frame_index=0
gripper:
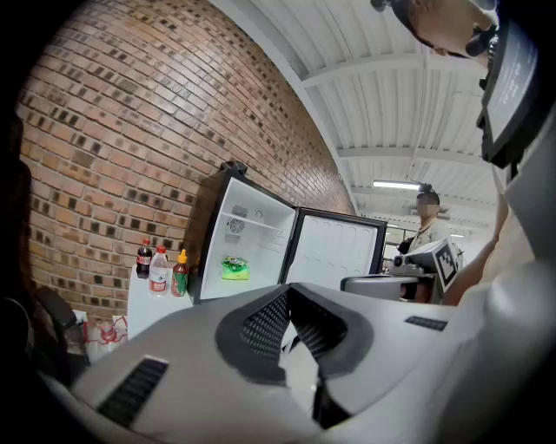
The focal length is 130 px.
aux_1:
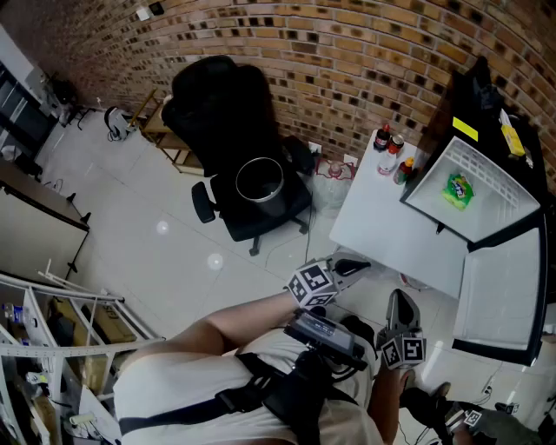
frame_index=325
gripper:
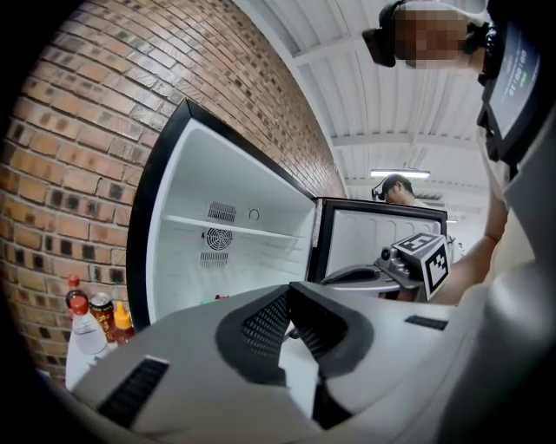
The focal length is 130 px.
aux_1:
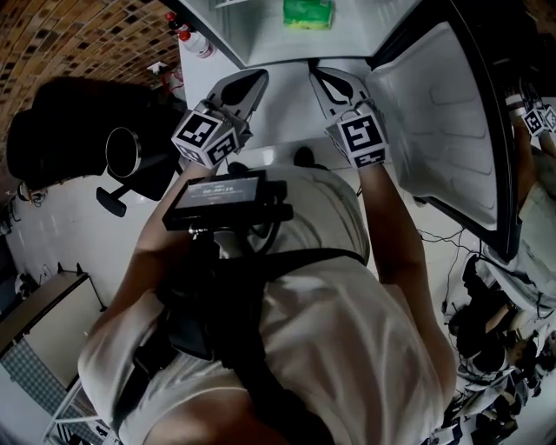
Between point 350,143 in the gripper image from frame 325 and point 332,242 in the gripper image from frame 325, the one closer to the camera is point 332,242 in the gripper image from frame 325.
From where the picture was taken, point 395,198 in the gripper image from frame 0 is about 3.09 meters away.
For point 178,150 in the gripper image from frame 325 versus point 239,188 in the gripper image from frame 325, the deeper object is point 239,188 in the gripper image from frame 325.
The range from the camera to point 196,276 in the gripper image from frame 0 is 0.36 meters.
